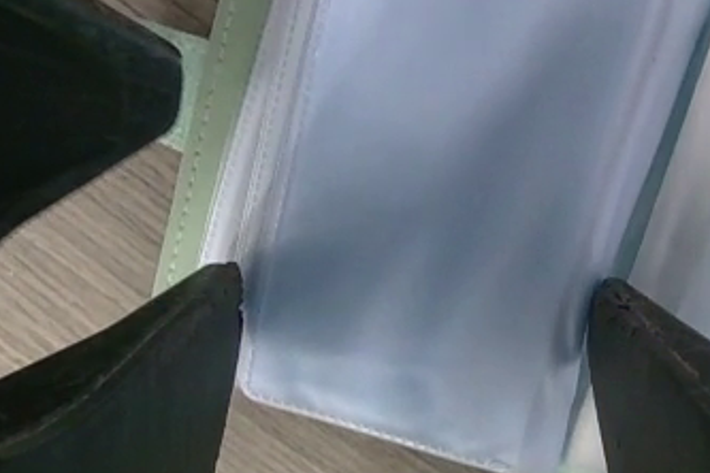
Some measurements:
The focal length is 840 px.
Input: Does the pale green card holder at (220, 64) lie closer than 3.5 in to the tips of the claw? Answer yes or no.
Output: Yes
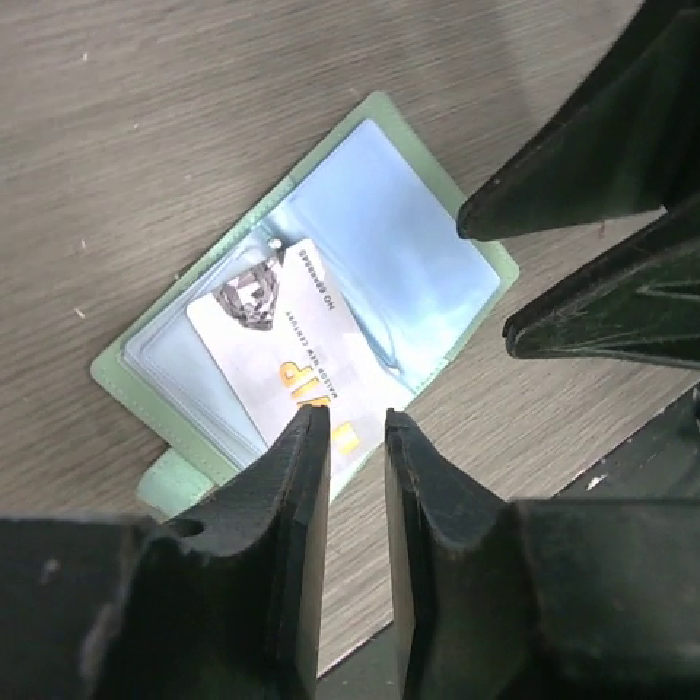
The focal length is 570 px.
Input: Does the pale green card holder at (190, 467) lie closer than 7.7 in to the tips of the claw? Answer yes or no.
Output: Yes
